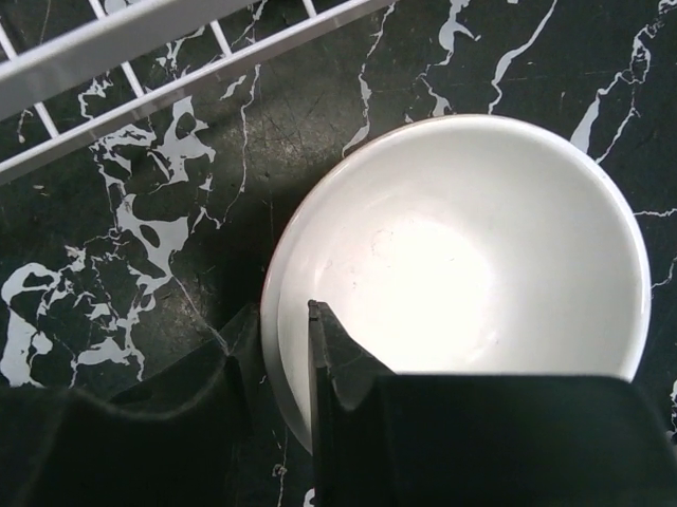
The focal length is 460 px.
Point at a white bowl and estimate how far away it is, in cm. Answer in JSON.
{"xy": [460, 240], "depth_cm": 16.7}
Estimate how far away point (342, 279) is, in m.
0.166
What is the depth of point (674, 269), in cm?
20.0
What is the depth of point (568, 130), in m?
0.185
